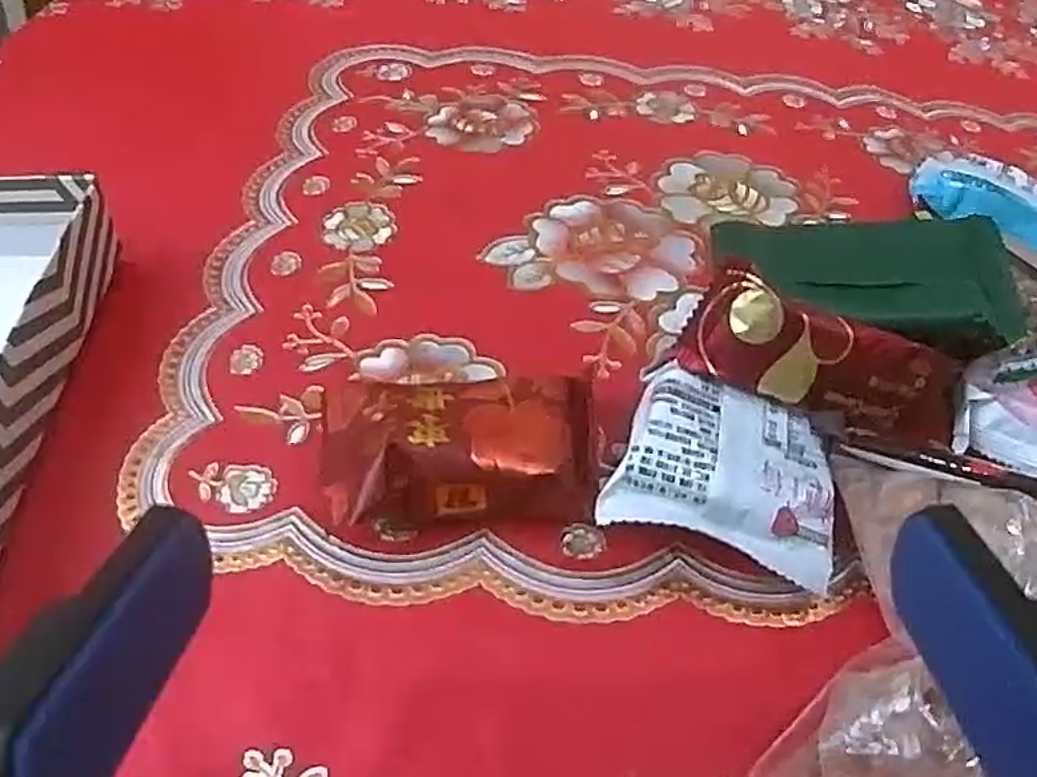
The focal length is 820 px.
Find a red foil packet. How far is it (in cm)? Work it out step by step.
Pixel: (778, 347)
Edges: (807, 408), (844, 318)
Size in pixels = sqrt((844 - 807)^2 + (408 - 318)^2) = 97 px
Actual size: about 2.7 cm
Distance = focal length * actual size / size in pixels = 820 * 2.7 / 97 = 22.8 cm
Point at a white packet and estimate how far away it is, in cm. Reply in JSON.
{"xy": [719, 462], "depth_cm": 20.0}
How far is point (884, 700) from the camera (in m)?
0.15
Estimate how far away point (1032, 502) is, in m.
0.18
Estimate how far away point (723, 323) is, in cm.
21.3
